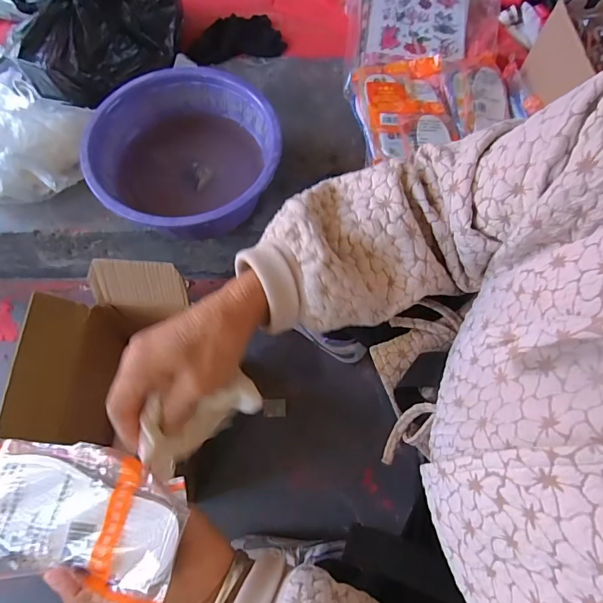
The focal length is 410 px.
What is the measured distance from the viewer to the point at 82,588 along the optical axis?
249mm

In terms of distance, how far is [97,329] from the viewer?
0.607 meters

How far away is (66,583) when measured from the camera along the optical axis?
251 millimetres

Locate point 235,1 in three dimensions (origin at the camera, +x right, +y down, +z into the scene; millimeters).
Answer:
(-140, -637, 895)

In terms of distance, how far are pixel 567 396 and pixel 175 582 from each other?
250mm

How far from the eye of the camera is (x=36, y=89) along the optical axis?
2.391 ft

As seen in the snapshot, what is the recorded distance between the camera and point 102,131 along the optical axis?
2.067 ft

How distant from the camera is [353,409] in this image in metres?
0.767

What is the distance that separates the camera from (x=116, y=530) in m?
0.261

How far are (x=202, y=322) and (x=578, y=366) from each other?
210 millimetres

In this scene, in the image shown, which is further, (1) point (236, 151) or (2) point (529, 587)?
(1) point (236, 151)

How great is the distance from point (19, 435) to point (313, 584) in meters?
0.462

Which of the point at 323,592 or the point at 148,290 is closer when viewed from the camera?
the point at 323,592

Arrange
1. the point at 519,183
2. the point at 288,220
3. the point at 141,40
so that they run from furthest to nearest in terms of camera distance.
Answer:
the point at 141,40, the point at 288,220, the point at 519,183

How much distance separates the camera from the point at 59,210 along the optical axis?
0.690 metres

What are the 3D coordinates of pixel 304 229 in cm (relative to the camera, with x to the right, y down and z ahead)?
(0.2, -5.0, 28.7)

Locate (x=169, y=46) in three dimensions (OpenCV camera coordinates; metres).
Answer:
(-0.240, -0.463, 0.764)

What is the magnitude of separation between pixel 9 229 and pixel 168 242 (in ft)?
0.823

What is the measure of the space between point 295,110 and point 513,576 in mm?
780

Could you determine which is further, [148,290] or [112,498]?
[148,290]

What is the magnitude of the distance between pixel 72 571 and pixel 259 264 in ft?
0.754

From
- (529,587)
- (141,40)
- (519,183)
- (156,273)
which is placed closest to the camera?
(529,587)

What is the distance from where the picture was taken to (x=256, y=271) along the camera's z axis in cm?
28.9
